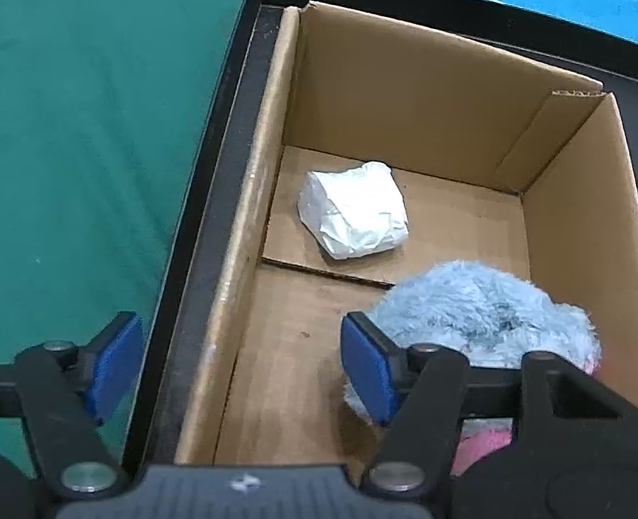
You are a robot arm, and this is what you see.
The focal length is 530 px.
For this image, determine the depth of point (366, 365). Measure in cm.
11.9 centimeters from the camera.
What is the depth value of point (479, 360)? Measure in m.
I'd estimate 0.163 meters.
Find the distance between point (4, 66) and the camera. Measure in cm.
About 28.3 centimeters.
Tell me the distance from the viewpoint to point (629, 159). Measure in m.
0.181 meters, roughly.
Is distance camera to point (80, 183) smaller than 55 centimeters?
yes
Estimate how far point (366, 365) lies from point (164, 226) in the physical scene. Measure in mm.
It comes to 162 millimeters.
